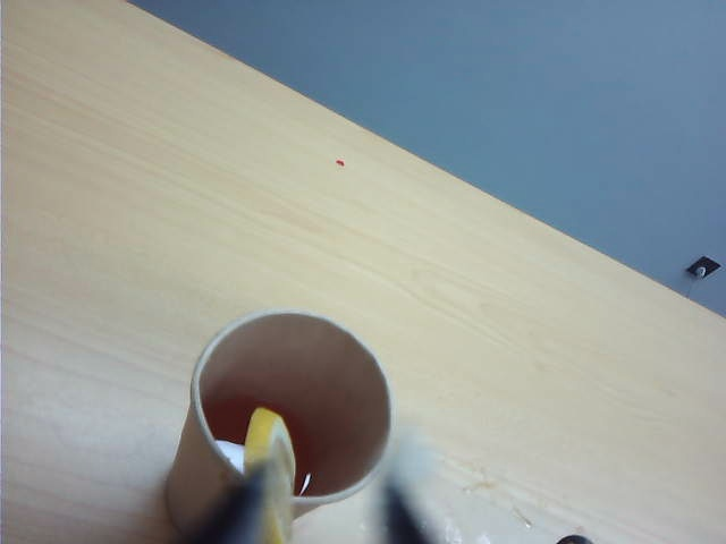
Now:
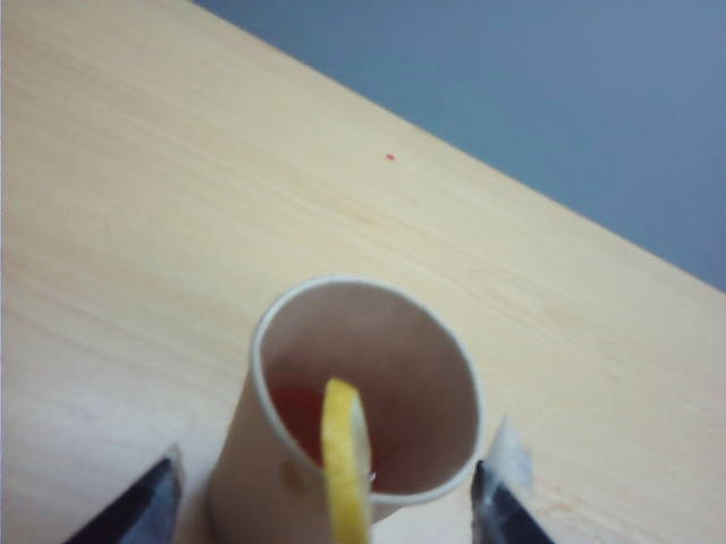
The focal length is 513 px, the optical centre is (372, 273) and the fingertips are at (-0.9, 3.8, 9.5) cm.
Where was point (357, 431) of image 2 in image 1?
[278, 452]
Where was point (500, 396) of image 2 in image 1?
[433, 387]
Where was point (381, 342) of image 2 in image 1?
[314, 360]
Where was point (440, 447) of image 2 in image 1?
[359, 449]
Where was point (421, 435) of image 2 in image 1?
[346, 437]
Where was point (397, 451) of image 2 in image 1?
[328, 450]
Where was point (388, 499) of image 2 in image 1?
[308, 500]
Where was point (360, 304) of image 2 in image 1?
[293, 331]
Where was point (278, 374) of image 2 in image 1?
[224, 390]
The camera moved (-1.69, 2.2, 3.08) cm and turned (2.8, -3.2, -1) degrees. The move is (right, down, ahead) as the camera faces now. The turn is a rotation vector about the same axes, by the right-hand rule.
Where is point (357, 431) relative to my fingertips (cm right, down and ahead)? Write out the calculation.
In image 1: (278, 452)
Lens distortion: small
With the camera's turn undone = (278, 452) rotated by (-2.8, 3.2, 1) degrees = (303, 477)
Disparity in x = 303 - 357 = -54 px
Pixels from centre = 303 - 372 = -69 px
Depth = (focal length · move right - pixels from centre · move ahead) / disparity = (513 · (-1.69) - (-69) · 3.08) / (-54) = (-866.97 - (-212.52)) / (-54) = -654.45 / (-54) = 12.1 cm
Right of the camera = (x - centre x) · depth / focal length = (357 - 372) · 12.1 / 513 = -0.4 cm
Down from the camera = (y - centre y) · depth / focal length = (431 - 273) · 12.1 / 513 = 3.7 cm
From the fingertips = (right, down, depth) - fingertips = (-0.4, 3.7, 12.1) - (-0.9, 3.8, 9.5) = (0.5, -0.1, 2.6) cm
Between the fingers? no
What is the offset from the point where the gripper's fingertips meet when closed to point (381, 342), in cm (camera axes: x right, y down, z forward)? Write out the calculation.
In image 1: (314, 360)
Lens distortion: small
With the camera's turn undone = (314, 360) rotated by (-2.8, 3.2, 1) degrees = (341, 385)
Disparity in y = 385 - 342 = 43 px
Pixels from centre = 385 - 273 = 112 px
Depth = (focal length · move down - pixels from centre · move ahead) / disparity = (513 · 2.2 - 112 · 3.08) / 43 = (1128.6 - 344.96) / 43 = 783.64 / 43 = 18.2 cm
Right of the camera = (x - centre x) · depth / focal length = (381 - 372) · 18.2 / 513 = 0.3 cm
Down from the camera = (y - centre y) · depth / focal length = (342 - 273) · 18.2 / 513 = 2.4 cm
From the fingertips = (right, down, depth) - fingertips = (0.3, 2.4, 18.2) - (-0.9, 3.8, 9.5) = (1.2, -1.4, 8.7) cm
Between the fingers? no
